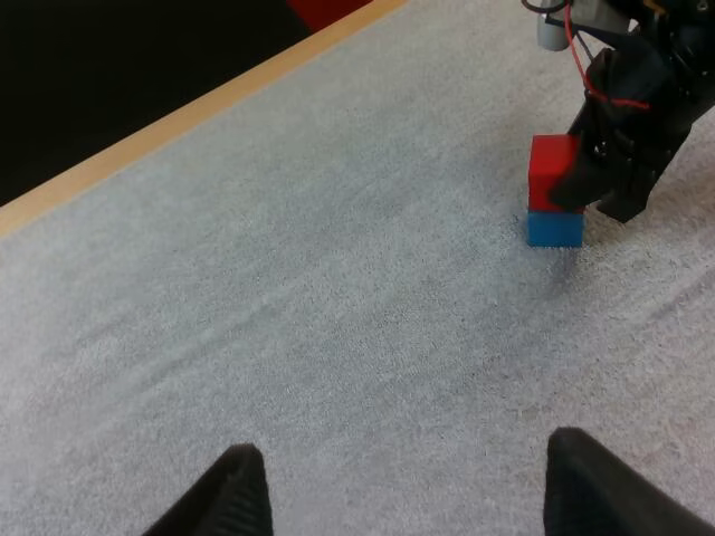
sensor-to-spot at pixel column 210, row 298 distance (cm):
56.9
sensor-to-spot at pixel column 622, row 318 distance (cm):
48.4
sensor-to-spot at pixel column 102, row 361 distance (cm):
55.5
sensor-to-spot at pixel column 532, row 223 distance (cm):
51.3
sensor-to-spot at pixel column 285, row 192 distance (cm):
62.3
